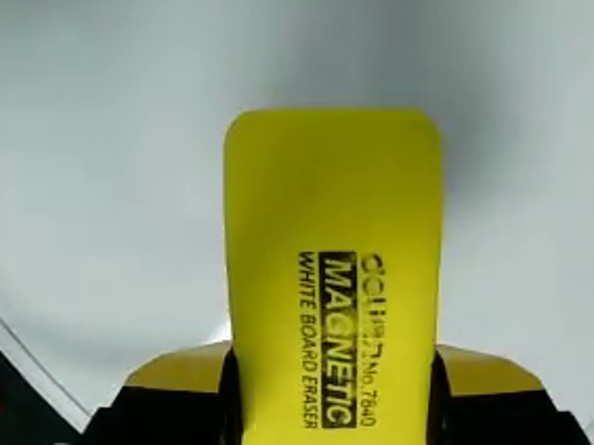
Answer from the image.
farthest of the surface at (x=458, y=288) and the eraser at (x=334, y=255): The surface at (x=458, y=288).
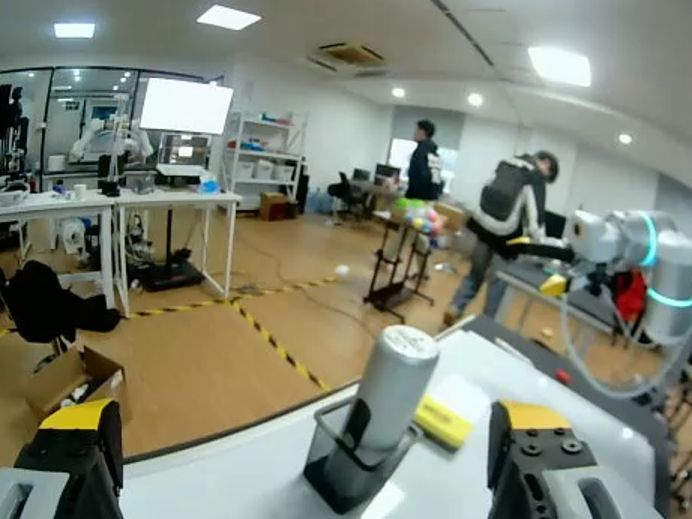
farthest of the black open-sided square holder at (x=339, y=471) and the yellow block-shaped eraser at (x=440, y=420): The yellow block-shaped eraser.
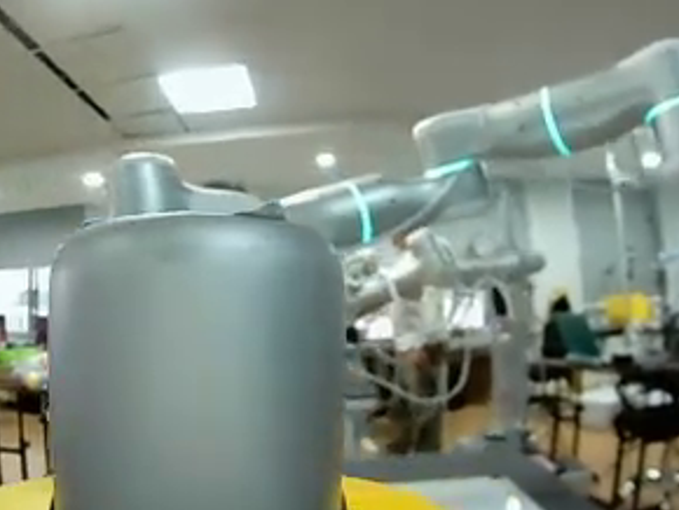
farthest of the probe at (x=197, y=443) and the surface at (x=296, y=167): The surface at (x=296, y=167).
